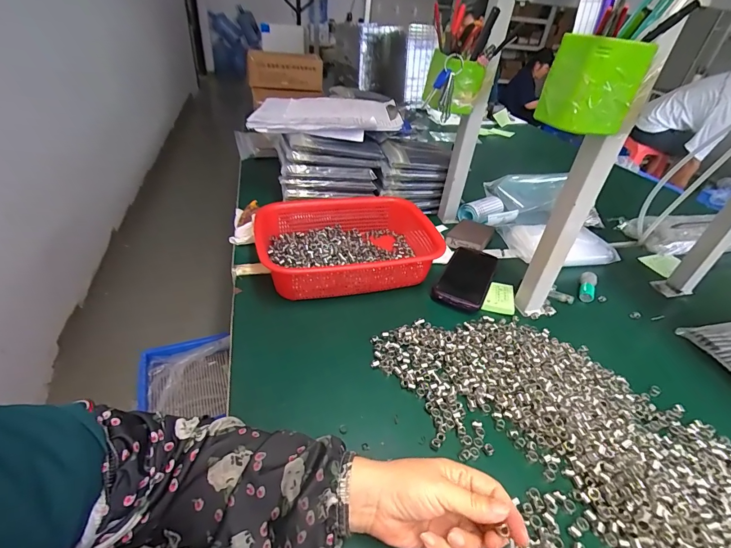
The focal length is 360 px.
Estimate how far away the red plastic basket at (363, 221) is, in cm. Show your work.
Opposite edges: (256, 253), (444, 240)
True size across the line of sight ≈ 31.3 cm
Apparent size = sqrt((444 - 256)^2 + (253 - 240)^2) = 188 px
Distance = focal length * true size / apparent size = 360 * 31.3 / 188 = 59.9 cm
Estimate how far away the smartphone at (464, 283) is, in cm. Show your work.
Opposite edges: (475, 250), (453, 307)
True size across the line of sight ≈ 10.4 cm
Apparent size = sqrt((475 - 453)^2 + (307 - 250)^2) = 61 px
Distance = focal length * true size / apparent size = 360 * 10.4 / 61 = 61.4 cm
